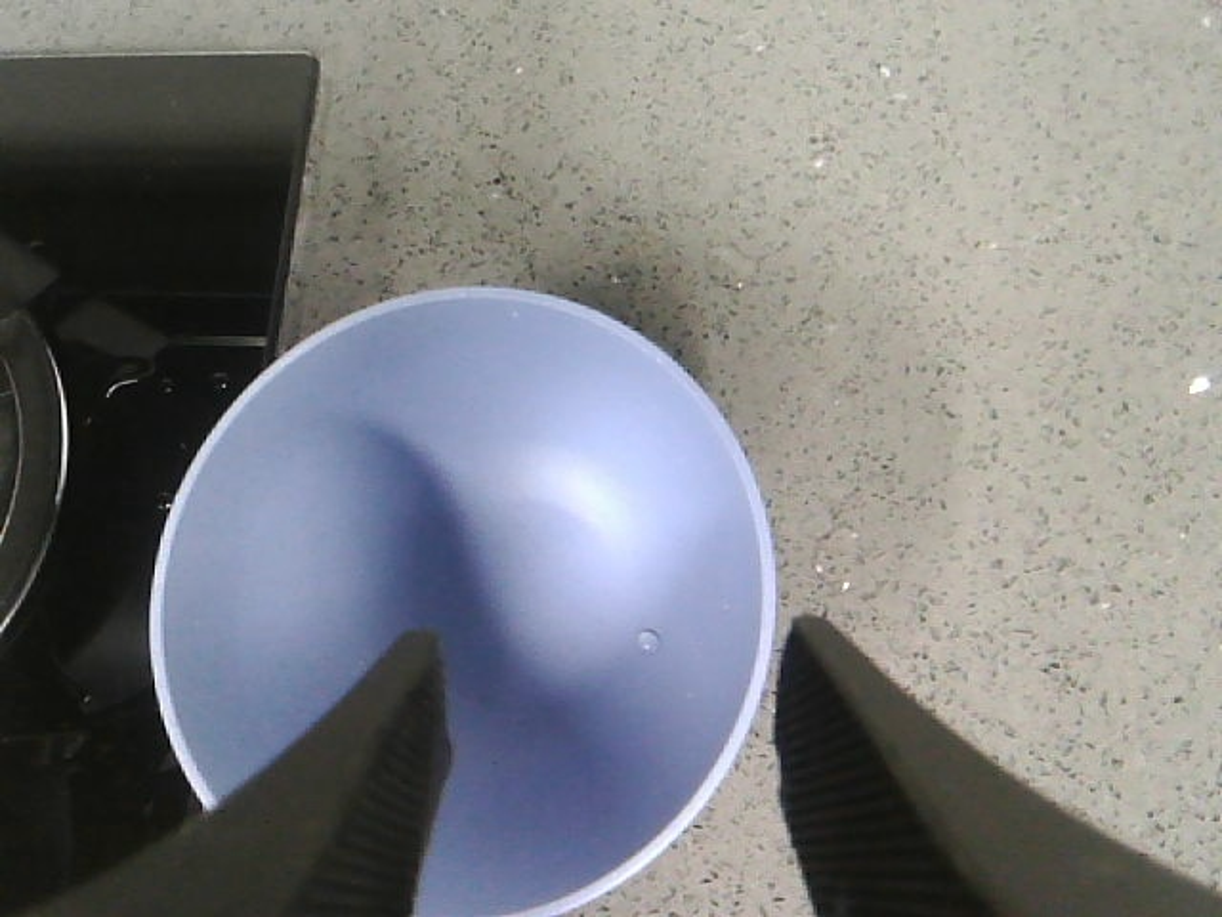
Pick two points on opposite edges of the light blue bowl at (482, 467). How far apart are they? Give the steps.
Actual size ≈ 14.8 cm
Edge pixels: (199, 456), (745, 734)
Size in the image = sqrt((745 - 199)^2 + (734 - 456)^2) = 613 px
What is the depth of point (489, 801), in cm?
24.6
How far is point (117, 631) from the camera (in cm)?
29.8
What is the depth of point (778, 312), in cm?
30.6
